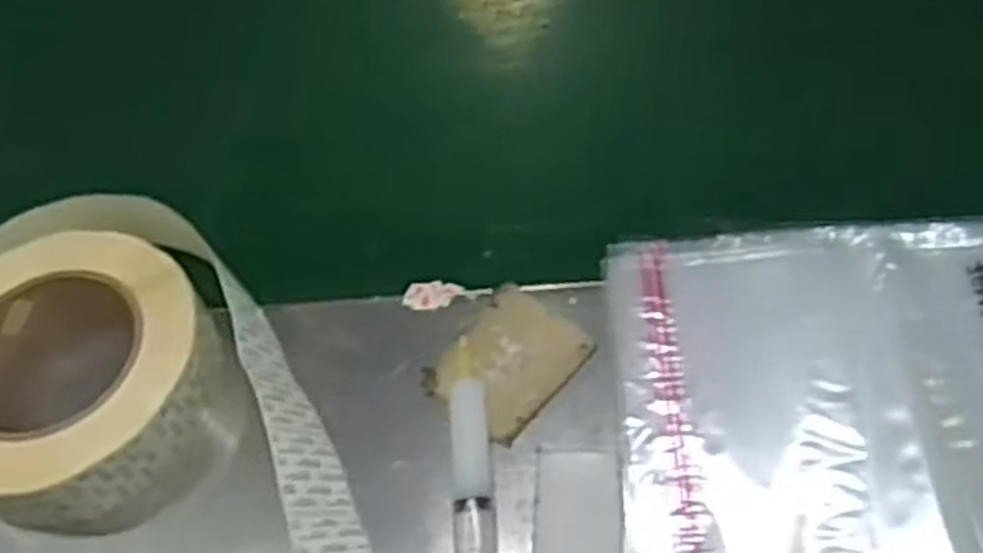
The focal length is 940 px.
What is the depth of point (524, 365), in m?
0.440
